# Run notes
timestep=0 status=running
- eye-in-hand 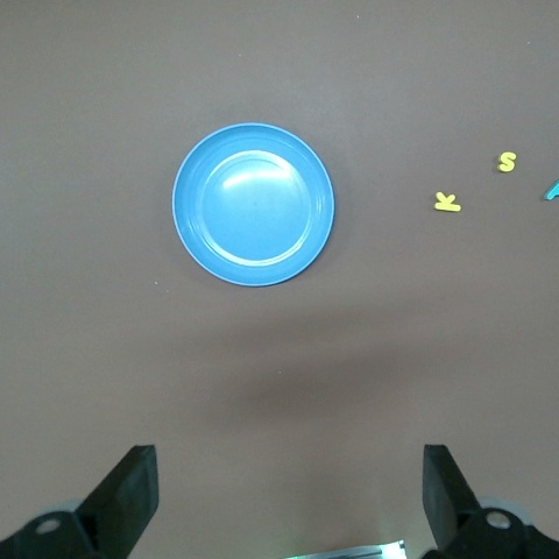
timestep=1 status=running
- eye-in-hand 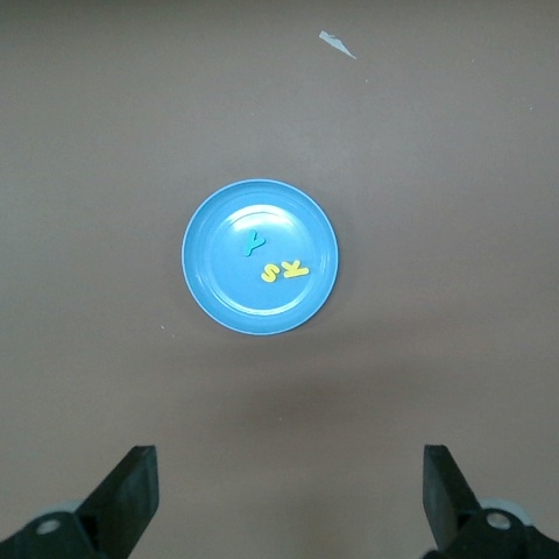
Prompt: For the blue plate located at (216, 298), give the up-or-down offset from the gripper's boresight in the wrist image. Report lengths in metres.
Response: up 0.007 m

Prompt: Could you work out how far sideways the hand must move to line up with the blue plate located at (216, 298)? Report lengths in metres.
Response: left 0.126 m

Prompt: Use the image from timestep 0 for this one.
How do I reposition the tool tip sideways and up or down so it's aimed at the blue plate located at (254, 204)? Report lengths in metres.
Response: left 0.073 m; up 0.127 m

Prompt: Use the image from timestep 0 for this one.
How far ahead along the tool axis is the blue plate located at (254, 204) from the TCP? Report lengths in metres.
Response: 0.416 m

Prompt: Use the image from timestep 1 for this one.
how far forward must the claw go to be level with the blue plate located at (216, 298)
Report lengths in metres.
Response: 0.426 m

